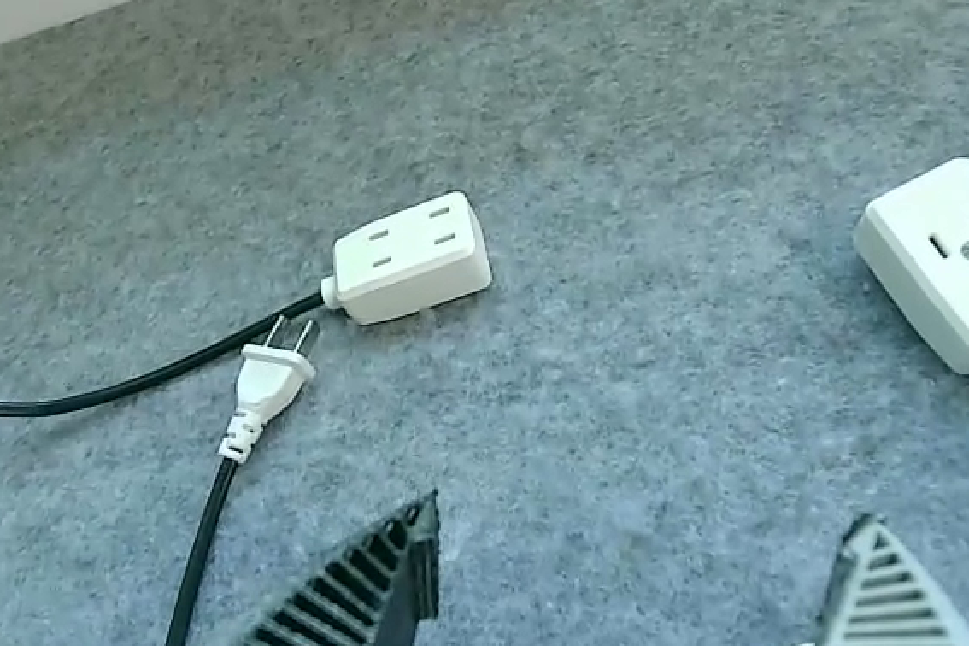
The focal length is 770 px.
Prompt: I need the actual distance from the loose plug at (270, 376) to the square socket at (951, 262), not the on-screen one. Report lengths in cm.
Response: About 19 centimeters.

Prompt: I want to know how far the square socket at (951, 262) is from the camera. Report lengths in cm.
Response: It's roughly 19 centimeters from the lens.

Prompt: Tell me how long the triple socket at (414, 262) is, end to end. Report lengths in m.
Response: About 0.05 meters.

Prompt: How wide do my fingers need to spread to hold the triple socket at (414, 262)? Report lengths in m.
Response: My estimate is 0.03 meters.

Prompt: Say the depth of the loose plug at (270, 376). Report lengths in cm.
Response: Maybe 24 centimeters.

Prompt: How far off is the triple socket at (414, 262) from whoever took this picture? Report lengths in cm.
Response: Close to 24 centimeters.

